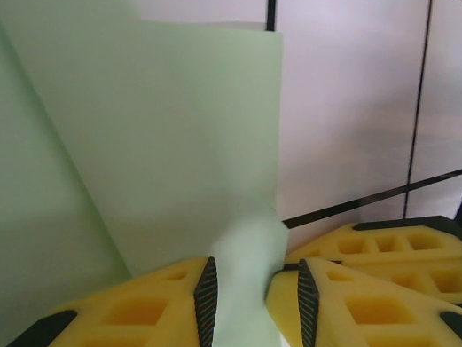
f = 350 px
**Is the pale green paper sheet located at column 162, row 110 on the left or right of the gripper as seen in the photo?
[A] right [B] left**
[B] left

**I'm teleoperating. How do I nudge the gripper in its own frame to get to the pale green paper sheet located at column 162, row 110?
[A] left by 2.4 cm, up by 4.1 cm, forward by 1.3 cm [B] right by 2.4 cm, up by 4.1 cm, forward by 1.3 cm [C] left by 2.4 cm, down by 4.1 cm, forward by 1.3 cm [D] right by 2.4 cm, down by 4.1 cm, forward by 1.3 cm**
[A] left by 2.4 cm, up by 4.1 cm, forward by 1.3 cm

